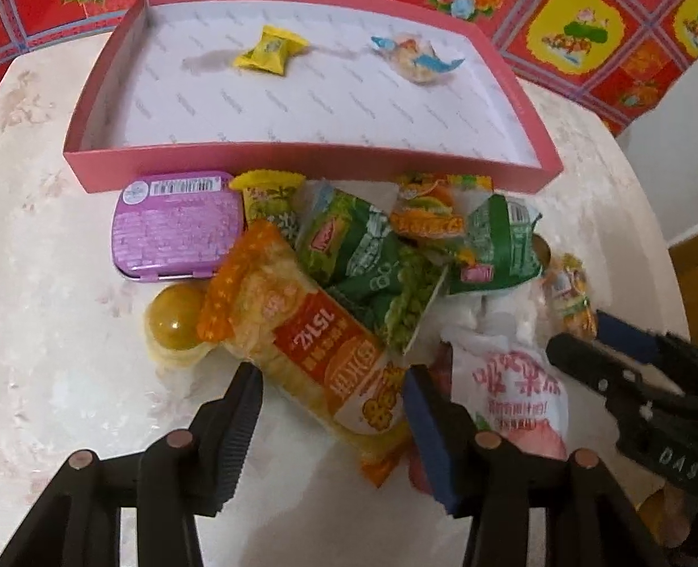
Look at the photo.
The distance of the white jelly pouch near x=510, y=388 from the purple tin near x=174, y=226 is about 157 mm.
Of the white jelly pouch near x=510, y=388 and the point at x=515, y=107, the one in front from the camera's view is the white jelly pouch near x=510, y=388.
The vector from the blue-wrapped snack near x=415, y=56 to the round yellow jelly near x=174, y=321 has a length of 215 mm.
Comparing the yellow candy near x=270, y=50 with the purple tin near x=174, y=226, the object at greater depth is the yellow candy.
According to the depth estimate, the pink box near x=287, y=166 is 152 mm from the camera.
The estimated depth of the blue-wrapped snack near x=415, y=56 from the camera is 196 mm.
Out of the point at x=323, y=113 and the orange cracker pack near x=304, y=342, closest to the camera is the orange cracker pack near x=304, y=342.
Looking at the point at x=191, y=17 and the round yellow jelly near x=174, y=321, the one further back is the point at x=191, y=17.
